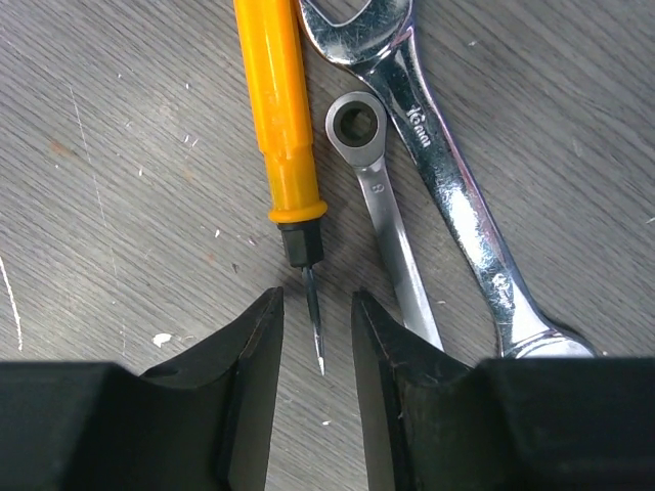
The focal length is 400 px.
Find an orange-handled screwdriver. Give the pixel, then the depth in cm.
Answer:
(272, 113), 11.5 cm

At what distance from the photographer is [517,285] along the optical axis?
0.446 feet

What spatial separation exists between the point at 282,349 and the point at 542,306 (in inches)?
3.90

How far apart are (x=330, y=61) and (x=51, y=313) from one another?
6.13 inches

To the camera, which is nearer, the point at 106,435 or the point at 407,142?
the point at 106,435

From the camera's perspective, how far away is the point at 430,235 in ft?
0.452

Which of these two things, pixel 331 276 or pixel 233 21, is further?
pixel 331 276

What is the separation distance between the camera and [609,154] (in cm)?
12.1

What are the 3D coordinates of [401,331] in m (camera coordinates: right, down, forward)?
(0.020, 0.020, 0.100)

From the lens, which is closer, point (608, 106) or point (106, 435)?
point (106, 435)

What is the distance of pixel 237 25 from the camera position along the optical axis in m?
0.111

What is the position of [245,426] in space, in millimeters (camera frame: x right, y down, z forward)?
(-14, 32, 72)

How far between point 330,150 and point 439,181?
3.7 cm

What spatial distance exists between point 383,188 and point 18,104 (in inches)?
5.15

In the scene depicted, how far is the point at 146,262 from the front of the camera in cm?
15.7

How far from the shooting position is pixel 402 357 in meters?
0.083

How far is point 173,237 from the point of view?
151mm

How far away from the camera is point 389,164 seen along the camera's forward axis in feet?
0.429
